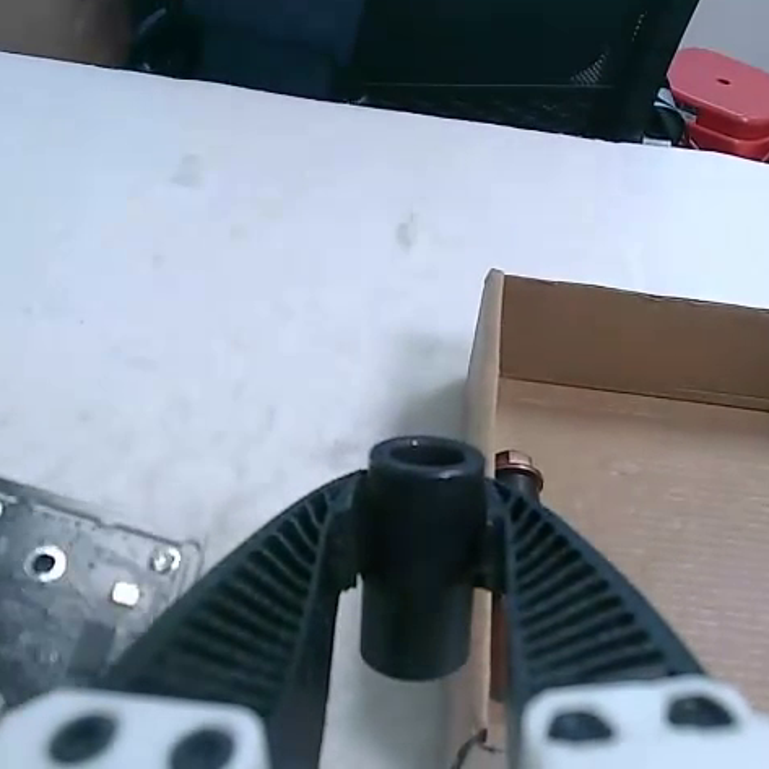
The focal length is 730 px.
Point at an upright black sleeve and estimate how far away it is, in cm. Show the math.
Location: (421, 574)
Endpoints: (360, 558), (482, 558)
Apparent size = 482 - 360 = 122 px
True size: about 2.0 cm
Depth = focal length * true size / apparent size = 730 * 2.0 / 122 = 12.0 cm
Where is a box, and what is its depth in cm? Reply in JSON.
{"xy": [701, 338], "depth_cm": 25.9}
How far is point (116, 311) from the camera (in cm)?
28.1
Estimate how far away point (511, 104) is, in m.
0.763
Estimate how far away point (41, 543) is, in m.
0.212
